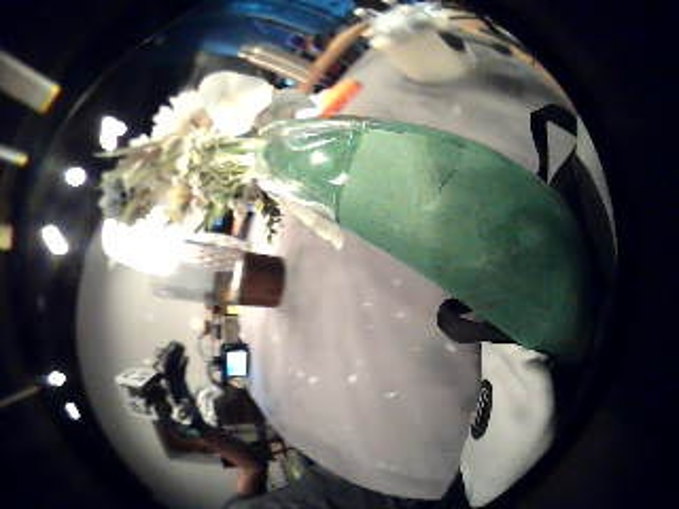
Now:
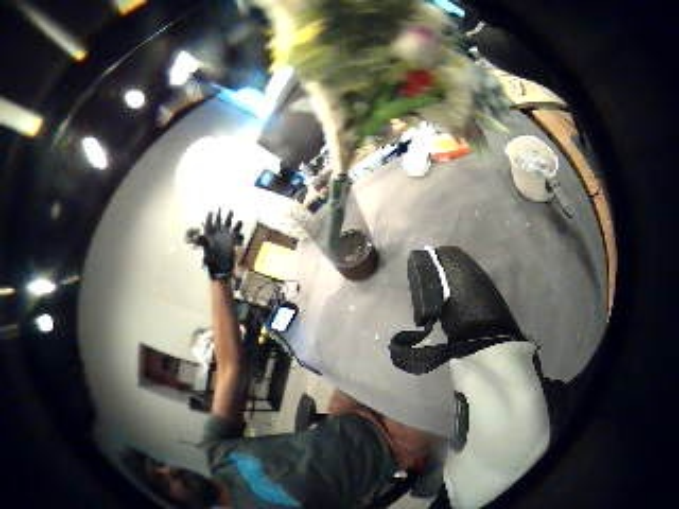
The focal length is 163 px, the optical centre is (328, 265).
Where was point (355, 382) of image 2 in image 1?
[302, 432]
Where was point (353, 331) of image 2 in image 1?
[284, 369]
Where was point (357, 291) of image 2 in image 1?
[277, 316]
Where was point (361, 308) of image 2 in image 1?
[283, 338]
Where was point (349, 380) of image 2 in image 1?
[297, 429]
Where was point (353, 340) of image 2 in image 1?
[286, 380]
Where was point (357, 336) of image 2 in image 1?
[287, 375]
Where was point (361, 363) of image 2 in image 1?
[299, 410]
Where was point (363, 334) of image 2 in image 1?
[291, 371]
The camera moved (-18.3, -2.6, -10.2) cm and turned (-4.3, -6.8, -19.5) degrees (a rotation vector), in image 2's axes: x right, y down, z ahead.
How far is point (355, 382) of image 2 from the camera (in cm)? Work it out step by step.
Match in image 1: (302, 432)
Lens distortion: too large to triangulate
Estimated depth: about 34.2 cm
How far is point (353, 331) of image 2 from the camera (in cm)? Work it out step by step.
Match in image 1: (284, 369)
Lens distortion: too large to triangulate
Estimated depth: about 42.0 cm
